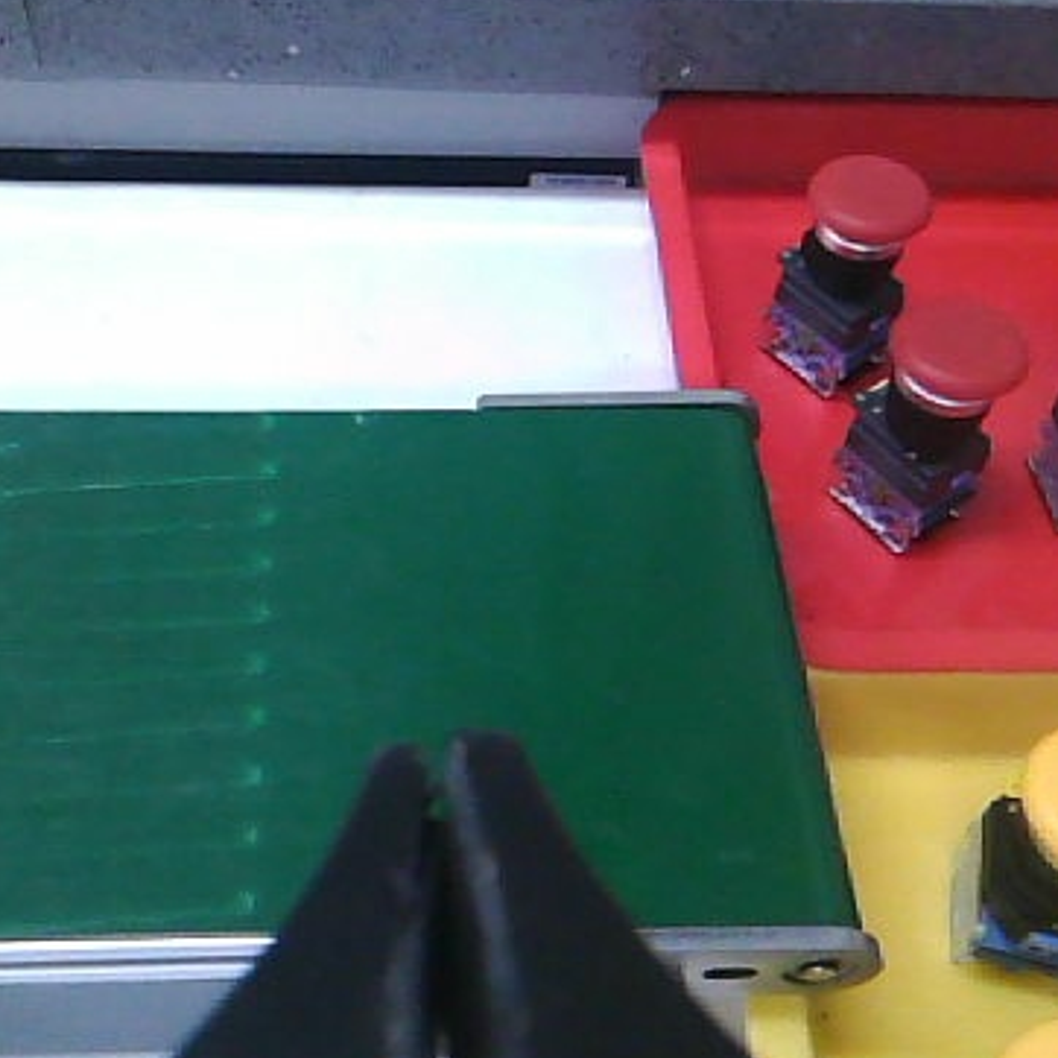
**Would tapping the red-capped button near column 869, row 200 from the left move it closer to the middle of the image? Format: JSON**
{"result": "no"}

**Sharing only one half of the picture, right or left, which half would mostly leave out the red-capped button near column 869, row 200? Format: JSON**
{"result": "left"}

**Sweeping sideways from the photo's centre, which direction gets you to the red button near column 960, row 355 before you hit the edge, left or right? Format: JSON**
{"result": "right"}

